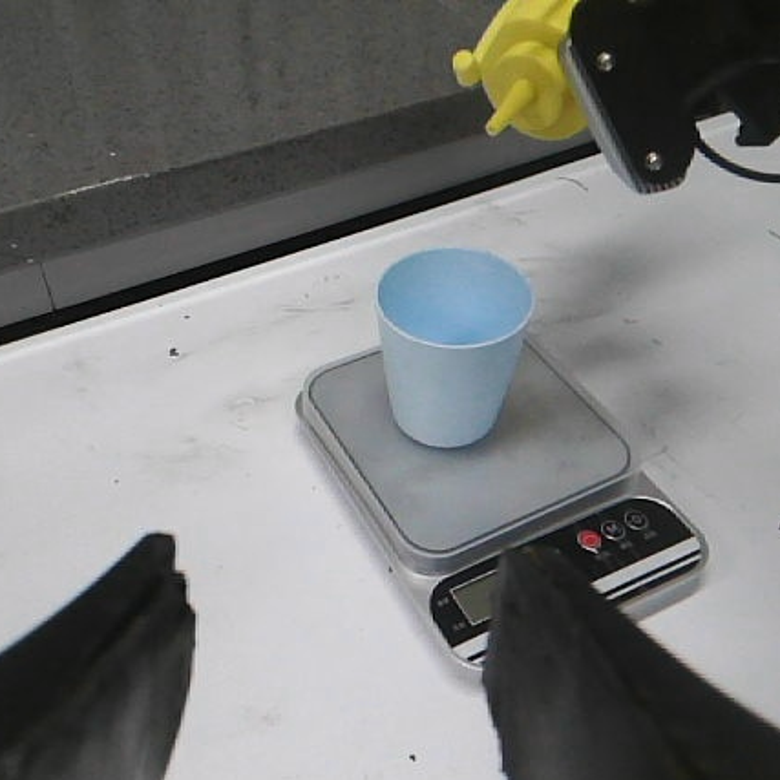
The width of the cup @ 453,305 is six centimetres.
Seen from the camera, the cup @ 453,305 lies at a depth of forty-six centimetres.
Physically, the cup @ 453,305 is about ten centimetres in length.
